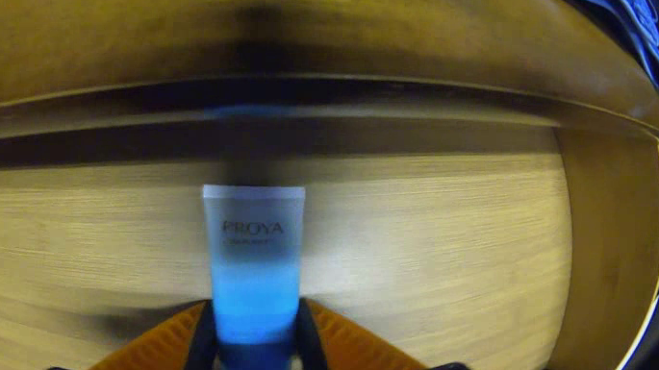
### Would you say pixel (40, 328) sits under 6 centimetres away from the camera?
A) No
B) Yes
A

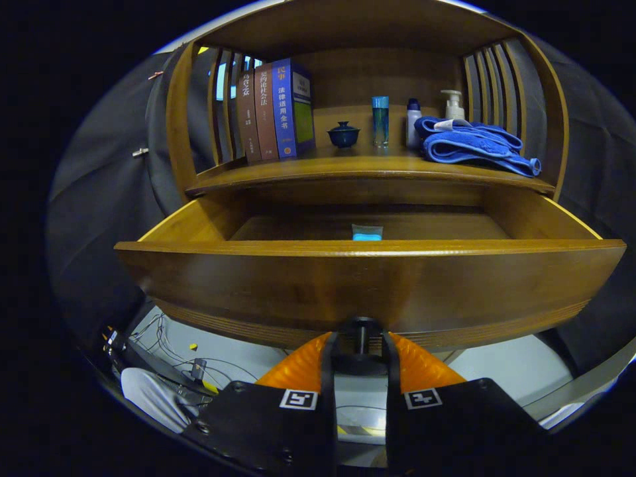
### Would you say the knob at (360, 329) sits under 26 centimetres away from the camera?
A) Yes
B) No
A

